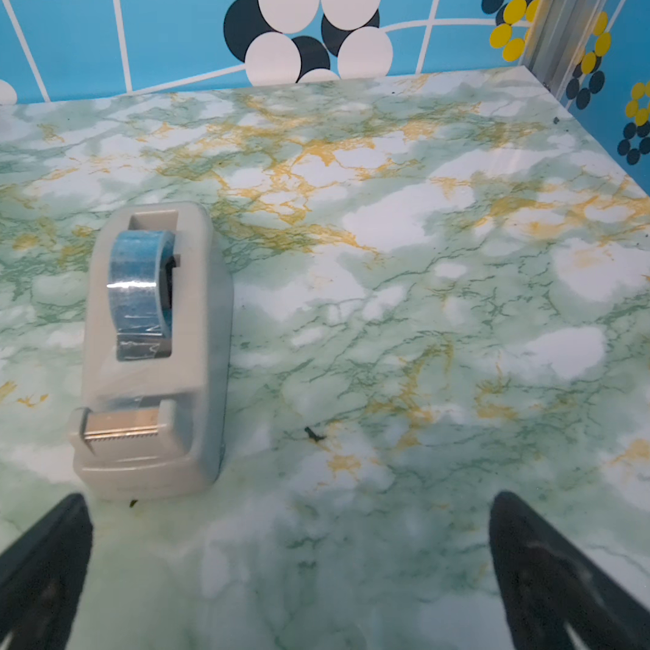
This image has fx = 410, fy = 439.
Question: does the gripper's pointing line pass within 3 cm of the tape dispenser at column 156, row 343
Answer: no

Question: What's the remaining forward stroke to the tape dispenser at column 156, row 343?
Answer: about 7.5 cm

